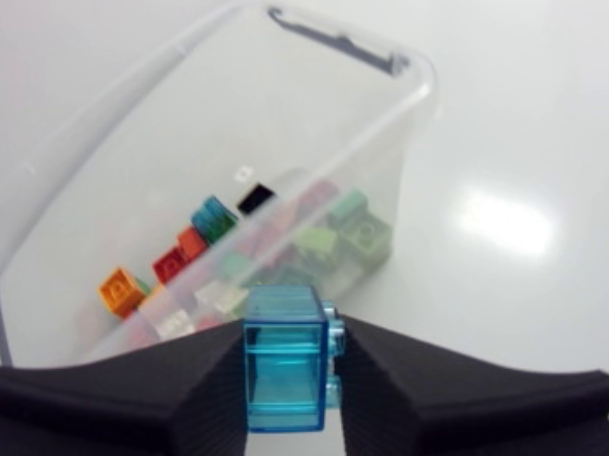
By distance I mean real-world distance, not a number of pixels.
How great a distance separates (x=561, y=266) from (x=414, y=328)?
0.448ft

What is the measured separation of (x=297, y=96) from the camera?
0.30m

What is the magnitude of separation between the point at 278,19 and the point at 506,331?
28.3 cm

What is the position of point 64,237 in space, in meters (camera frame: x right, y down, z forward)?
(-0.305, 0.013, 0.428)

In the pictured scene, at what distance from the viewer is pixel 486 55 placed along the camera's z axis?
1.346 ft

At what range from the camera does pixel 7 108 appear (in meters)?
0.38

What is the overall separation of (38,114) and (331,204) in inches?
18.73

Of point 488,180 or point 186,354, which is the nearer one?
point 186,354

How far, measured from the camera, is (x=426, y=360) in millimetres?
63

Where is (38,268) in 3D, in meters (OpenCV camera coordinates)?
(-0.343, 0.054, 0.416)

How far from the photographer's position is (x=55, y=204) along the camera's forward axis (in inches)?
18.50

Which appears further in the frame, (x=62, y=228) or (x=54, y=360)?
(x=62, y=228)

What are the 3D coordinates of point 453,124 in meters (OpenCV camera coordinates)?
(0.153, -0.105, 0.368)

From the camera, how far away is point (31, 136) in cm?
42.5

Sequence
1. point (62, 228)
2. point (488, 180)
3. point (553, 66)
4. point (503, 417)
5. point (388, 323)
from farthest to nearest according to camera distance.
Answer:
1. point (62, 228)
2. point (553, 66)
3. point (488, 180)
4. point (388, 323)
5. point (503, 417)

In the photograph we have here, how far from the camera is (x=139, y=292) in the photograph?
31.0 cm

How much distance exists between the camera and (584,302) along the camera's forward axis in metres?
0.25

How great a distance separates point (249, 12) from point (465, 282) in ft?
0.86

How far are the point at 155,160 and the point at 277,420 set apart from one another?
42.4cm

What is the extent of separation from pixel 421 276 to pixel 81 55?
1.668 ft

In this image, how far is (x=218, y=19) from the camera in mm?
250

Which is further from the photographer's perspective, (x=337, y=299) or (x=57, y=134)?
(x=337, y=299)

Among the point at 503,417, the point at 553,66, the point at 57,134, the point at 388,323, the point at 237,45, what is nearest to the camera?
the point at 503,417
